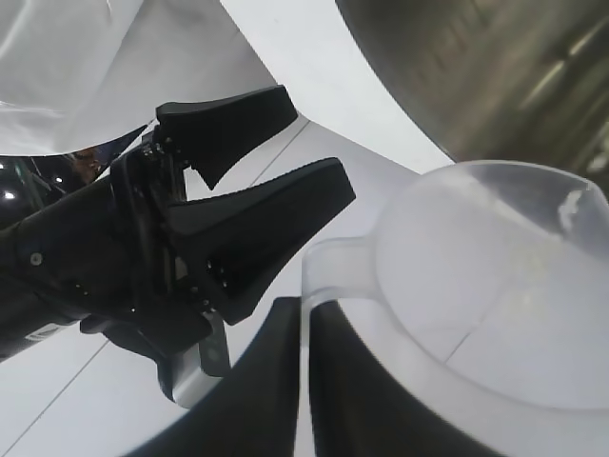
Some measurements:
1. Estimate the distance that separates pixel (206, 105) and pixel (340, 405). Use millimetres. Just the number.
213
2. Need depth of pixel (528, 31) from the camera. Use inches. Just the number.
8.2
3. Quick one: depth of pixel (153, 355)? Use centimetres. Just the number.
25.0
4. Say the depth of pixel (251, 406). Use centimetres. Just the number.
7.5
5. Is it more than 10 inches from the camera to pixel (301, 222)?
No.
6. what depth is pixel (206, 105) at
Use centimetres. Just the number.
26.0
